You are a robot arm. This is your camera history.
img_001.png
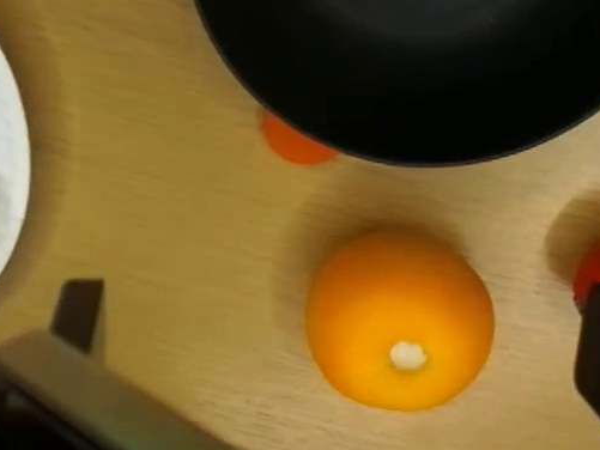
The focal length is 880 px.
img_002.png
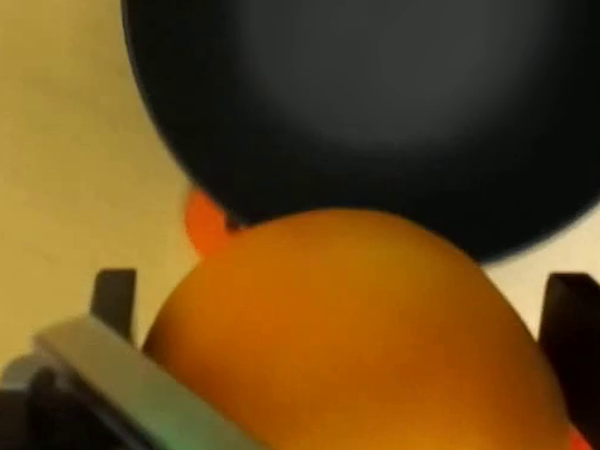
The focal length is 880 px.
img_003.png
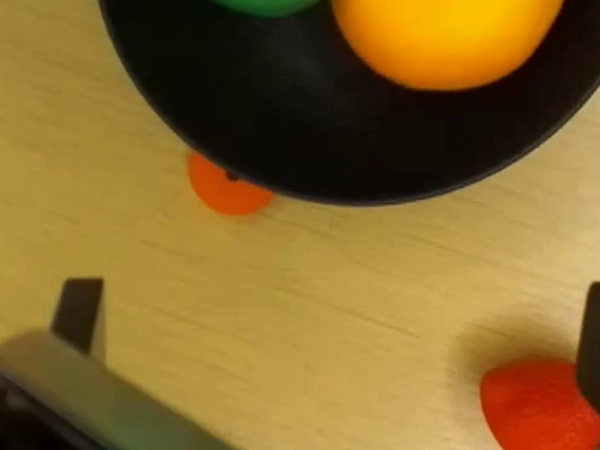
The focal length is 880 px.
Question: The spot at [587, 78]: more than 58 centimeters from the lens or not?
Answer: no

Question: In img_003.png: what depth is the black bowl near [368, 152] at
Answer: roughly 32.0 centimeters

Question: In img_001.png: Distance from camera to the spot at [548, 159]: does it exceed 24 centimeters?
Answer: yes

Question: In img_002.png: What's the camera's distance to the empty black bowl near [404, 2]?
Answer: roughly 32.9 centimeters

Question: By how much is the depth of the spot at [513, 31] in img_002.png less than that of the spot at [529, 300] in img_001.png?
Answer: 8.5 centimeters

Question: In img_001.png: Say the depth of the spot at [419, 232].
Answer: roughly 40.8 centimeters

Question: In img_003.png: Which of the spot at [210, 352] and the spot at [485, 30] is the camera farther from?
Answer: the spot at [210, 352]

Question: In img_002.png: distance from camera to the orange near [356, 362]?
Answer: roughly 13.1 centimeters

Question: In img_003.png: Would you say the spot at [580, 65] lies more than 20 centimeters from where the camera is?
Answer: yes

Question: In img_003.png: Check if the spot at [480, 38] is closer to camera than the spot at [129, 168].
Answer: yes

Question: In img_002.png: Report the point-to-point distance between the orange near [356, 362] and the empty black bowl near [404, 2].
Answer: roughly 22.5 centimeters

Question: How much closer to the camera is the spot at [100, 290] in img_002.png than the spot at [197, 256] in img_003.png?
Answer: 22.7 centimeters

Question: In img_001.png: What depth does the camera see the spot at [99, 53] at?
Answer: roughly 38.6 centimeters

